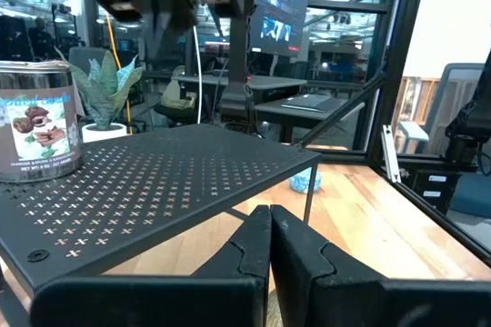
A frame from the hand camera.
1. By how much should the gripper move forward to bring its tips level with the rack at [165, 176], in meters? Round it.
About 0.16 meters.
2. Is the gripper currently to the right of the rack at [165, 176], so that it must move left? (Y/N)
Y.
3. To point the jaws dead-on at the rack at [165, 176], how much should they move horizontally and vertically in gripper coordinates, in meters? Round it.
Left by 0.08 meters / down by 0.05 meters.
